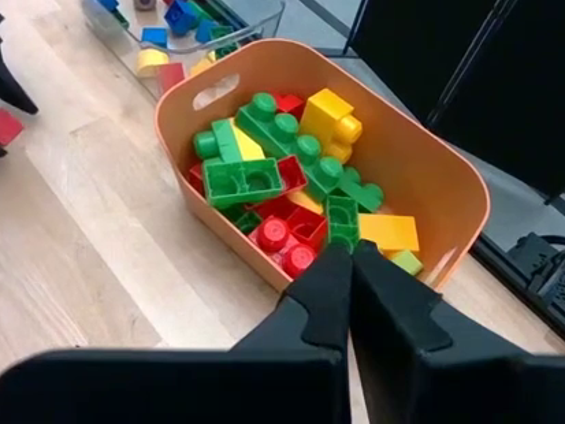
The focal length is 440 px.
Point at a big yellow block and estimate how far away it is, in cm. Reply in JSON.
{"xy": [329, 122], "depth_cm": 43.9}
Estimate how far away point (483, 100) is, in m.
1.514
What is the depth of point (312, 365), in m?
0.034
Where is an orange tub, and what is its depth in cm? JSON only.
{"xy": [402, 159], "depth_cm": 44.0}
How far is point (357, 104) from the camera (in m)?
0.441
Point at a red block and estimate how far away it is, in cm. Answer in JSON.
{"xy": [0, 125], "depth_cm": 45.0}
